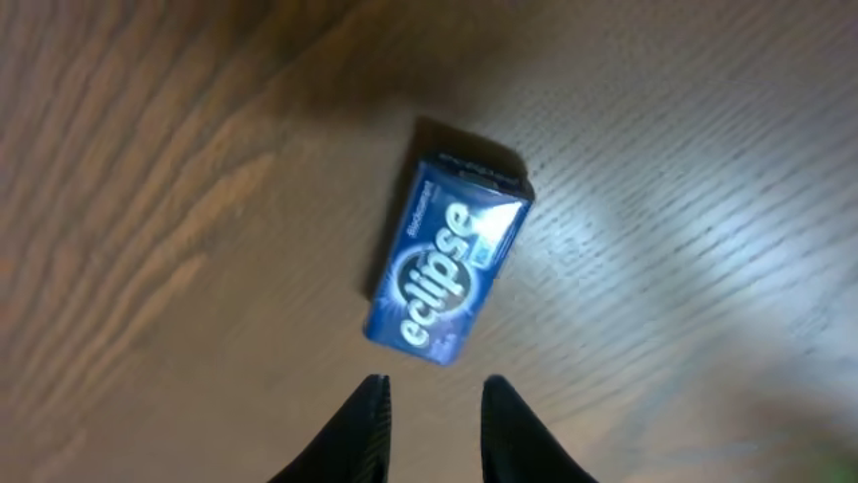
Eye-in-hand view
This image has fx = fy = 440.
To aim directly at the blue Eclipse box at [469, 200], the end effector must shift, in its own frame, up.
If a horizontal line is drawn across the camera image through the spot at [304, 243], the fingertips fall below it.
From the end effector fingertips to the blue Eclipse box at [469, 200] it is 65 mm.
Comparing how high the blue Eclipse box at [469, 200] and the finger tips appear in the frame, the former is higher.
